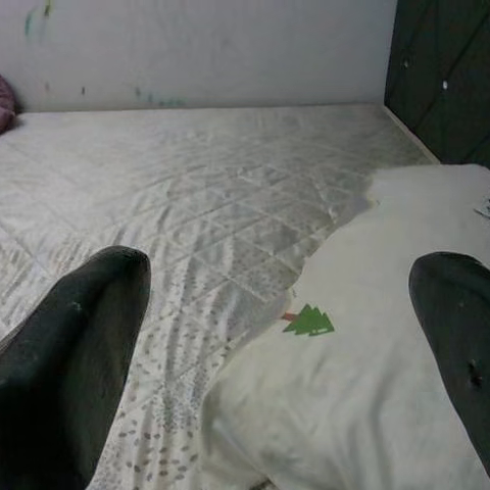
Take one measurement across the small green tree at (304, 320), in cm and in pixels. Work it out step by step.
Actual span ~ 4.6 cm
Edges: (284, 320), (330, 320)
Span in pixels = 330 - 284 = 46 px
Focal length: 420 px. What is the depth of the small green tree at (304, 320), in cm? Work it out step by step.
Depth = focal length * actual span / span in pixels = 420 * 4.6 / 46 = 42.0 cm
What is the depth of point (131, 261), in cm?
9.1
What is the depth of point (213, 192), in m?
0.91
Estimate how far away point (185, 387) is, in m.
0.50
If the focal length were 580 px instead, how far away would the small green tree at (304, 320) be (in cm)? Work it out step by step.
Depth = focal length * actual span / span in pixels = 580 * 4.6 / 46 = 58.0 cm
